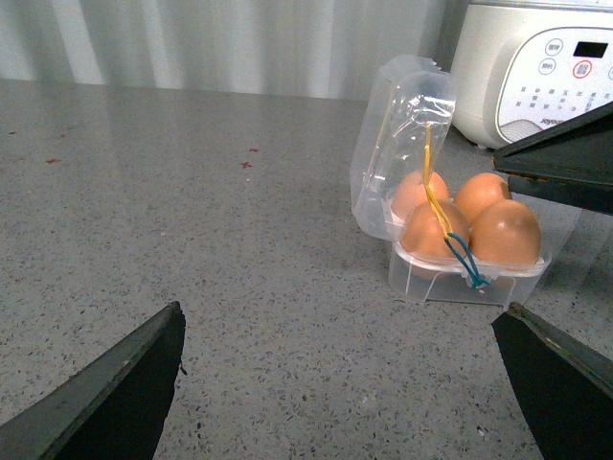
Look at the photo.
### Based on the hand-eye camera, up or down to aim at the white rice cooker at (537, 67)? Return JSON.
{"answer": "up"}

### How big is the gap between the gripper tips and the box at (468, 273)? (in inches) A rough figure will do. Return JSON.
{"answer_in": 6}

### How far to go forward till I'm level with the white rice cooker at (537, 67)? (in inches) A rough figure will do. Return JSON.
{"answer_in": 15}

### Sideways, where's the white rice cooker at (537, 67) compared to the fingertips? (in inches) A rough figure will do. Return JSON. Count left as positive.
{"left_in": -10}

